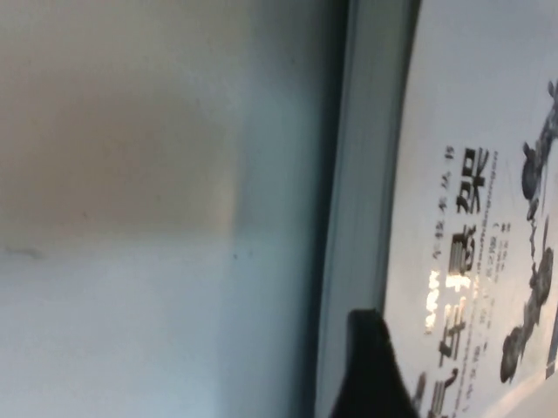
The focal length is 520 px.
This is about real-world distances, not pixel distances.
> Let me check the distance from pixel column 92, row 369 to pixel column 214, row 183.
roughly 54mm
> Estimate the distance from the camera to pixel column 44, row 352.
113mm or so.
> Estimate the real-world distance between pixel column 30, row 376 and pixel column 374, row 371.
roughly 73mm
> How far off is pixel column 262, row 155 from whoever took this picture?
That's 153mm.
> Tell me the distance from the viewpoint to pixel column 92, row 369.
Close to 122mm.
> Tell me the distance from the viewpoint to pixel column 214, row 183.
Depth: 141mm.
> Which one is less deep in the scene, pixel column 30, row 376 or pixel column 374, row 371?
It looks like pixel column 374, row 371 is nearer.
> How far does the camera sit from pixel column 207, row 146?
It's 137mm away.
